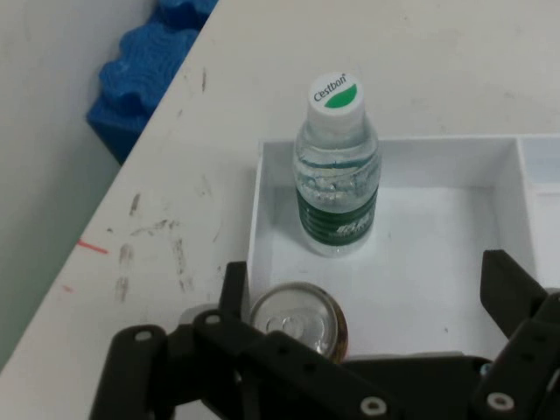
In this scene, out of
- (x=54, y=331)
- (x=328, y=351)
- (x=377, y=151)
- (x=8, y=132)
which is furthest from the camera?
(x=8, y=132)

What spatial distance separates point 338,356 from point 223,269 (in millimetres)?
175

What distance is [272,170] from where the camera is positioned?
447 millimetres

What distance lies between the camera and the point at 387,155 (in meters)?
0.417

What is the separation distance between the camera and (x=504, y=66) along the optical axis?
520 mm

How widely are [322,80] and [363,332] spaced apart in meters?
0.211

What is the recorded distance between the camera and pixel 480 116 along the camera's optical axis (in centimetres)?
49.8

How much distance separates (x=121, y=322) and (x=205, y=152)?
0.573ft

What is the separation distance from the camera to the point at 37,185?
62.0cm

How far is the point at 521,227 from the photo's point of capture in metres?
0.381

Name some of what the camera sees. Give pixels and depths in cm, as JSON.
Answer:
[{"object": "white box", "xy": [420, 262], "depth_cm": 43.1}, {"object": "red can", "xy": [298, 322], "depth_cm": 30.4}]

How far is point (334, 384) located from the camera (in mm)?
101

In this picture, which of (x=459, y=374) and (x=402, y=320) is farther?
(x=402, y=320)

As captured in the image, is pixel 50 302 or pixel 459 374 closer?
pixel 459 374

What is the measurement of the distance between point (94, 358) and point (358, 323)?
214mm

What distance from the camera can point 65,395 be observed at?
1.379 ft

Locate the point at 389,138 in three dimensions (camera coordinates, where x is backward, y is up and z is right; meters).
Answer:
(-0.398, 0.053, 0.082)

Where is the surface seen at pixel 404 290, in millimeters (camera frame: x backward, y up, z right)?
(-422, -64, 99)
